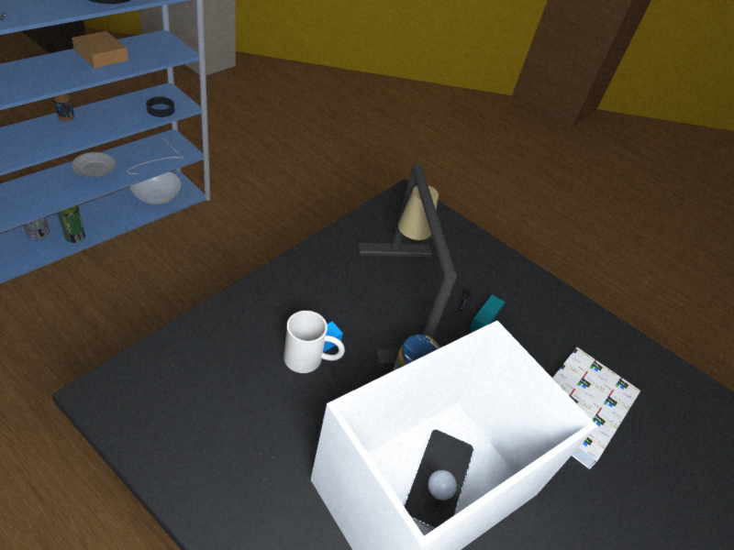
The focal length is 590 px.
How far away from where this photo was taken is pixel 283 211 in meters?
2.42

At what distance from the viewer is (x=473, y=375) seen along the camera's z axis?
0.96m

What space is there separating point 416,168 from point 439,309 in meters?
0.29

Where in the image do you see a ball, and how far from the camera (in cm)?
(442, 485), 86.7 cm

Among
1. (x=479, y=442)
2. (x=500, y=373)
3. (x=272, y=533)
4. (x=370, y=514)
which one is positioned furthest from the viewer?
(x=479, y=442)

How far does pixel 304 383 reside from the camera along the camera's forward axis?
3.307ft

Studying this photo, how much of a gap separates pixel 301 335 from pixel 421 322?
0.24 meters

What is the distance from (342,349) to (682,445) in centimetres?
63.1

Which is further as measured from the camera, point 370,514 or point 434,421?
point 434,421

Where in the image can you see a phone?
[432,461]

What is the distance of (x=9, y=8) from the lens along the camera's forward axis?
1.57 meters

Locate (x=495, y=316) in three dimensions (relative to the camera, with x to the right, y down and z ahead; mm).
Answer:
(258, 83, 1174)

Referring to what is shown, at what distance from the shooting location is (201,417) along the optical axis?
93.4cm

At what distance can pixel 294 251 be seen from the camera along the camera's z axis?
1224 millimetres

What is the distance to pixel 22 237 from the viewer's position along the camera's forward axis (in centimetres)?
208.3

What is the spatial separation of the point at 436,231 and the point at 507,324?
31.1cm

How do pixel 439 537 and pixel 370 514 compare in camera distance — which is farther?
pixel 370 514

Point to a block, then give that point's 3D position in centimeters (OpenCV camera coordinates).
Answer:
(487, 313), at (23.5, 7.6, 114.2)

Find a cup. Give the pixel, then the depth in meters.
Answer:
(416, 216), 1.104 meters

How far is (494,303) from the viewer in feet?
3.82

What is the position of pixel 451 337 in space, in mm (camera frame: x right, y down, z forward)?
(164, 121, 1132)
